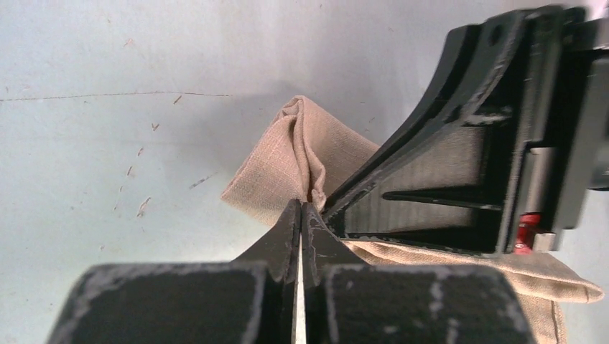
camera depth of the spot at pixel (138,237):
16.0 cm
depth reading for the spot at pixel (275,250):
8.7 cm
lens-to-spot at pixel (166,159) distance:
16.7 cm
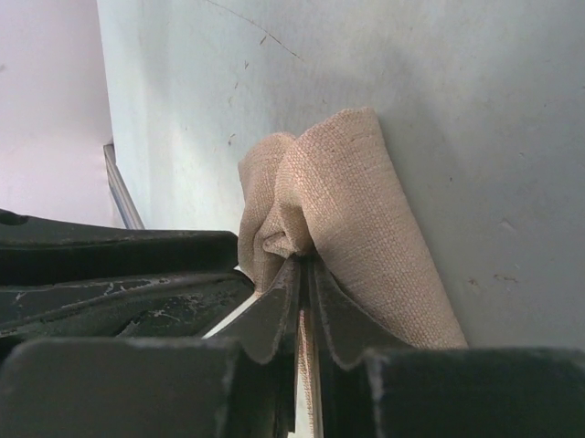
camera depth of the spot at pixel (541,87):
7.6 cm
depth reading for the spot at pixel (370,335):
7.8 cm
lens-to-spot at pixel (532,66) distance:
7.6 cm
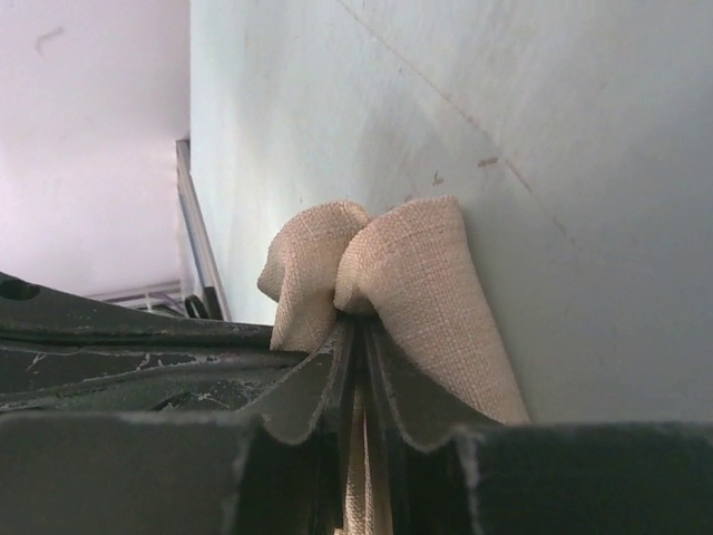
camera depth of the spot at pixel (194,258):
54.9 cm
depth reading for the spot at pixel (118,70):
50.1 cm
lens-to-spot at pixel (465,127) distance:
11.1 cm
